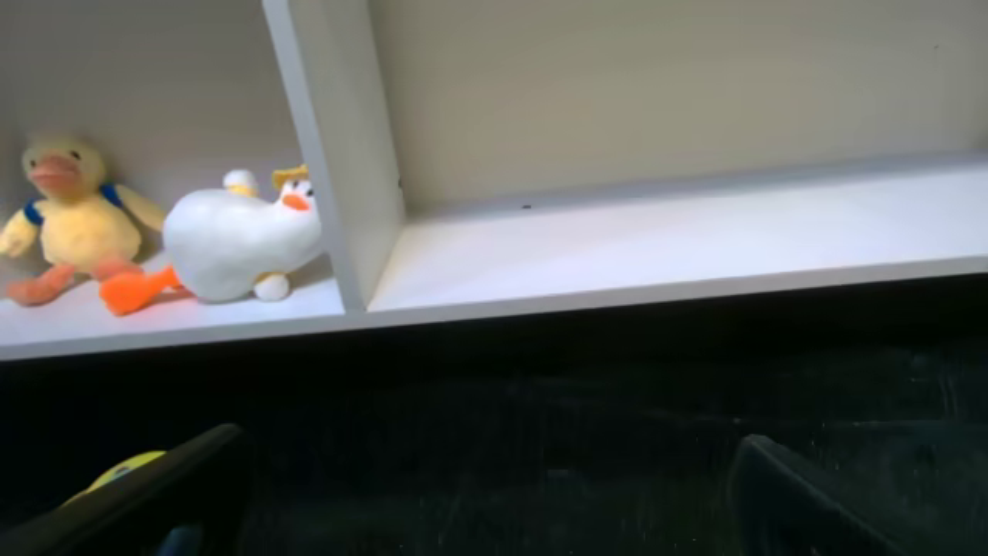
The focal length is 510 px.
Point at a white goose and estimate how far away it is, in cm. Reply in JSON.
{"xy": [233, 244], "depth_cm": 32.5}
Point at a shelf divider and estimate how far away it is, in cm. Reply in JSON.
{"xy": [332, 155], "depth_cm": 28.4}
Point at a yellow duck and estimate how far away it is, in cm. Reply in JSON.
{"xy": [67, 209], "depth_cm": 39.5}
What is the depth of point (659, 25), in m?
0.414
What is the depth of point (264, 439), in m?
0.356
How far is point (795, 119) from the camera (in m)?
0.449
